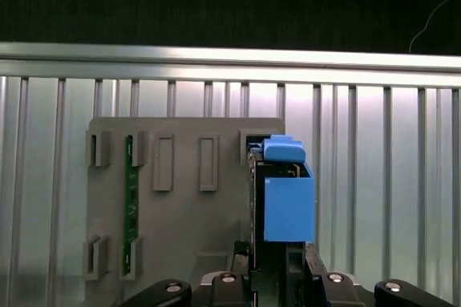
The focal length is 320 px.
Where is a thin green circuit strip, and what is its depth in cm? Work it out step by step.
Position in the image: (131, 220)
Endpoints: (129, 272), (132, 137)
Size in pixels = √((132 − 129)² + (272 − 137)²) = 135 px
Actual size ≈ 13.2 cm
Distance = focal length × actual size / size in pixels = 320 × 13.2 / 135 = 31.3 cm
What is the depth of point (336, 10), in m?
1.19
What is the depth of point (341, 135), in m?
0.35
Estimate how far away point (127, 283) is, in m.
0.33
